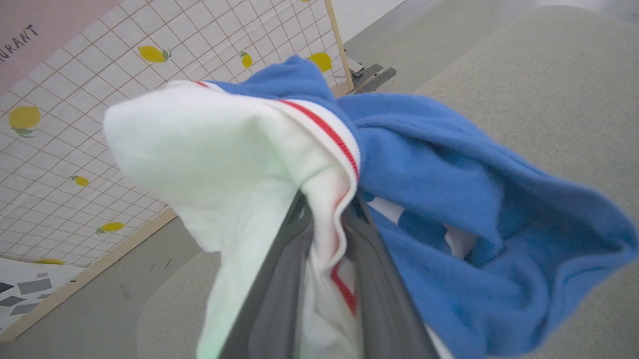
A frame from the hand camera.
**Question:** Depth estimate for the surface at <103, 302>, please. (Unit: cm)
**Answer:** 90.2 cm

**Question:** what's the gap in depth from the surface at <165, 42> to the surface at <100, 278>
(Unit: cm)
**Answer:** 39.6 cm

**Question:** Can you tell how far the surface at <101, 263> is from the camera, in cm?
**Answer:** 92.1 cm

**Question:** How far off is the surface at <438, 43> from whoever took this picture, in cm?
**Answer:** 100.8 cm

**Question:** I want to know how far the surface at <438, 43> is from the surface at <100, 278>. (Unit: cm)
**Answer:** 171.2 cm

**Question:** Please report the distance between the lens and the surface at <65, 95>. (Unit: cm)
**Answer:** 52.2 cm

**Question:** Tell me the distance between the surface at <65, 95> and the surface at <165, 42>. (Unit: cm)
**Answer:** 25.4 cm

